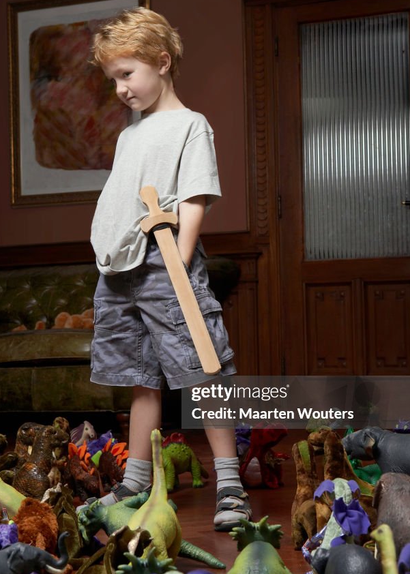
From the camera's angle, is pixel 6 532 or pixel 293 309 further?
pixel 293 309

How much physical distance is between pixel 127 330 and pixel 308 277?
247 cm

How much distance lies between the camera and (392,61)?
4.18 meters

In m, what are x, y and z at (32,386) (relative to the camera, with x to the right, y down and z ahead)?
(-0.75, 0.43, 3.52)

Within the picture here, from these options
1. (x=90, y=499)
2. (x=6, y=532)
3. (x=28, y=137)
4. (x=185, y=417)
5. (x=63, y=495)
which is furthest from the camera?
(x=28, y=137)

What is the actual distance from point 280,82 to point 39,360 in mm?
1992

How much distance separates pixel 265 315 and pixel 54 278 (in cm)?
115

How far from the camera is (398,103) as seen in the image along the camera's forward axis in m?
4.18

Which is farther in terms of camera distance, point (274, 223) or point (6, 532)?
point (274, 223)

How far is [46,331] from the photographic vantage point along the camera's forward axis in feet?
11.9

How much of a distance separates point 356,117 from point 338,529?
3.33m

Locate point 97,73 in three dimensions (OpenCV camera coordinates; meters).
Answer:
(-0.62, -1.23, 4.63)

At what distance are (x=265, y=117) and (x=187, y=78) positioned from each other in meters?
0.50

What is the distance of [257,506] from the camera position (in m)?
1.95

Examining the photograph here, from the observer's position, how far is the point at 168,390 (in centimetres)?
362

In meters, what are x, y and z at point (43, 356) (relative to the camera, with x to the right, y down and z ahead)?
(-0.70, 0.30, 3.50)

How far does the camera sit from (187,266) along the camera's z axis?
1865 millimetres

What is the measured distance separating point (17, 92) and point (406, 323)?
2.64 meters

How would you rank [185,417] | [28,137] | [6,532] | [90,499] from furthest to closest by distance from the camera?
1. [28,137]
2. [185,417]
3. [90,499]
4. [6,532]

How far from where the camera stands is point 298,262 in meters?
4.30

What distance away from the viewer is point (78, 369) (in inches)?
136

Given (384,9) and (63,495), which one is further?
(384,9)

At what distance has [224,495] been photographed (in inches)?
70.0
